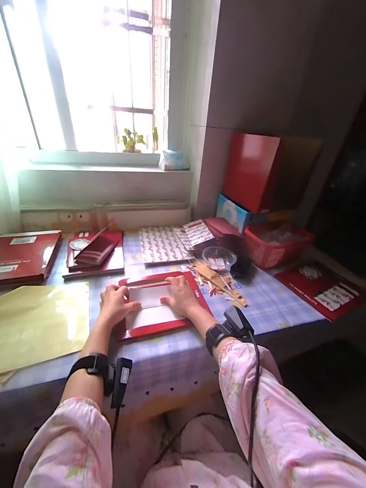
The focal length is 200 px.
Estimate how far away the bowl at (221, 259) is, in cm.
68.1
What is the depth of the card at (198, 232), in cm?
78.8
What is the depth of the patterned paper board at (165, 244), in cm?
77.7
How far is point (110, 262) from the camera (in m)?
0.670
